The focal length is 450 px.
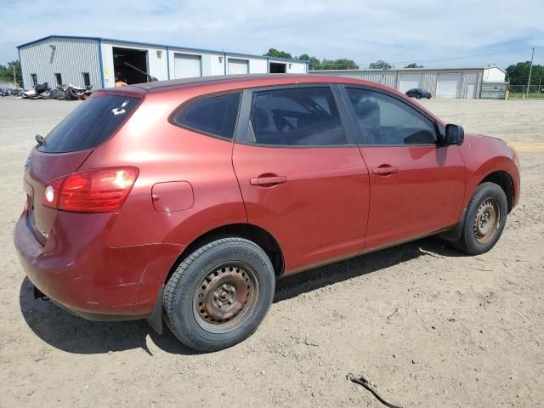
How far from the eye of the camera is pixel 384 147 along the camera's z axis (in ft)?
11.9

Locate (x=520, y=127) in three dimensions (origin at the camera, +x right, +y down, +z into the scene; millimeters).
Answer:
(9216, -2820, 16672)

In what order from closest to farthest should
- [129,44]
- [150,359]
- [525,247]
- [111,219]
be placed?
[111,219]
[150,359]
[525,247]
[129,44]

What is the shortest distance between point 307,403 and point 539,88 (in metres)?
78.4

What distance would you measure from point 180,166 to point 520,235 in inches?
166

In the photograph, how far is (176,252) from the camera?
2650 mm

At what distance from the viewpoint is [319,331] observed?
10.7 ft

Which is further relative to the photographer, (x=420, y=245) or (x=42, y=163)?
(x=420, y=245)

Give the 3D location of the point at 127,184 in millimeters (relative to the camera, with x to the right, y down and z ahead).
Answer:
(-807, -111, 2504)

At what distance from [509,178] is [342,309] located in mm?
2503

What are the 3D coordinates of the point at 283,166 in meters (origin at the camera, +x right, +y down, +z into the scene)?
(0.08, -0.26, 3.04)

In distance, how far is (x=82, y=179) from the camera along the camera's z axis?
2518mm

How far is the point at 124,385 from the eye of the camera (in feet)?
8.79

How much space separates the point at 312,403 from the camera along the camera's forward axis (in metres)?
2.55

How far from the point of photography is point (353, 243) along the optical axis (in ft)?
11.7

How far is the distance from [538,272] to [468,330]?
143cm

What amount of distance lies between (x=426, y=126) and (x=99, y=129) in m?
2.73

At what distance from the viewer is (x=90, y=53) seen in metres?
40.4

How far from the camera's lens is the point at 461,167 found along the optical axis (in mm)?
4109

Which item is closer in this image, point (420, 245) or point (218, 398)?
point (218, 398)

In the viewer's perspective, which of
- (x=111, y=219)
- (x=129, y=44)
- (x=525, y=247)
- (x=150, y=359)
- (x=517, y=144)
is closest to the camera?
(x=111, y=219)

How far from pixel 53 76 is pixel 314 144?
162 ft
